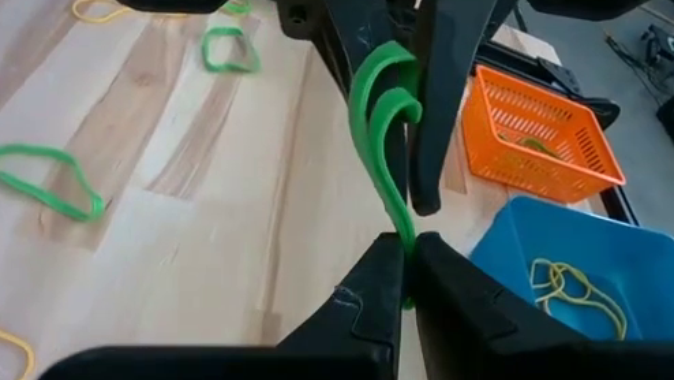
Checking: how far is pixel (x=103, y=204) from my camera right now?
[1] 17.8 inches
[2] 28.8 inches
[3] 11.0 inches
3

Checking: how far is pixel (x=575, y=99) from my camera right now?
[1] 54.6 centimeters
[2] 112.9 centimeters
1

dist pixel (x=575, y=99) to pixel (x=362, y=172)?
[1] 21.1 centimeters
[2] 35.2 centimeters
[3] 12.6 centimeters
2

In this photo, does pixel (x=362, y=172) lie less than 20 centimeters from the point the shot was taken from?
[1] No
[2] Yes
1

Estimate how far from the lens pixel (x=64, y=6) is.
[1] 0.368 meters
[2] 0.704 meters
1

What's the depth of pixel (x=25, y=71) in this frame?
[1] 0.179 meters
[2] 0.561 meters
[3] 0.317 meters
3

